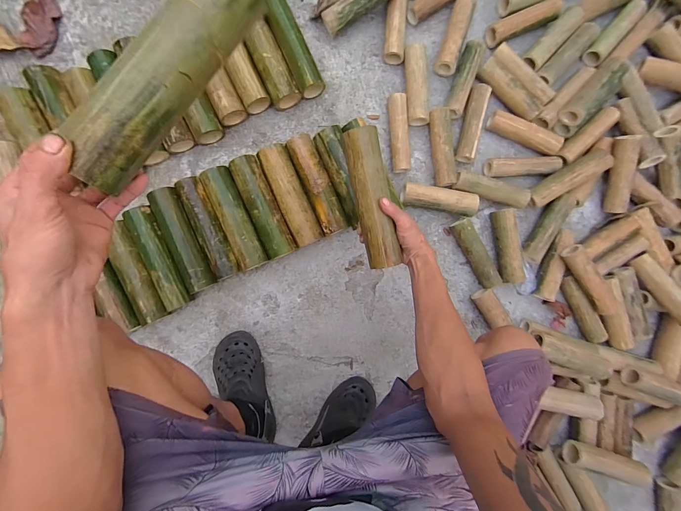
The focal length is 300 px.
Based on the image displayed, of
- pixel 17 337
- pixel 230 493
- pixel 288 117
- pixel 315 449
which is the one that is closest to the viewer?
pixel 17 337

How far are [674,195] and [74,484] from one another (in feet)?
4.02

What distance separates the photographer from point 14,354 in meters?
0.24

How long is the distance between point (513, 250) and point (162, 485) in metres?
0.78

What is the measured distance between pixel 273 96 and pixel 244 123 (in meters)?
0.10

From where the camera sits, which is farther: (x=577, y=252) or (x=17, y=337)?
(x=577, y=252)

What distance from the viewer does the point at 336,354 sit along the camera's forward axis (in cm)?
75.5

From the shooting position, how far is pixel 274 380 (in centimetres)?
74.2

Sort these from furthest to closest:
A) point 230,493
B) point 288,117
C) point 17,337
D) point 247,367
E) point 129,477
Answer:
point 288,117 → point 247,367 → point 230,493 → point 129,477 → point 17,337

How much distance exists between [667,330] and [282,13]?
119.6cm

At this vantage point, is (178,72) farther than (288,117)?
No

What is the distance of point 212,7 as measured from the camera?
26.6cm

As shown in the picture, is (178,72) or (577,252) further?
(577,252)

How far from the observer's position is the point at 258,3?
290 mm

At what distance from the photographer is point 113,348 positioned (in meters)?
0.34

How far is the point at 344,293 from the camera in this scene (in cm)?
75.7

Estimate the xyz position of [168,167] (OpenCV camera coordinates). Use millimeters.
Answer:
(-410, -210, 727)

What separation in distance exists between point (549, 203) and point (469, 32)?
482 mm

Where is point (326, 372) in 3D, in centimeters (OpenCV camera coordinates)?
(-3.4, 29.1, 75.4)

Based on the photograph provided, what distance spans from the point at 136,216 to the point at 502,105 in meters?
0.91

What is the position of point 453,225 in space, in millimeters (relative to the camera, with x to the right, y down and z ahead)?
(278, -74, 749)

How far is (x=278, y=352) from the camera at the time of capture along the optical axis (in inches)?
29.37

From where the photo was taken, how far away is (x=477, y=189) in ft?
2.47
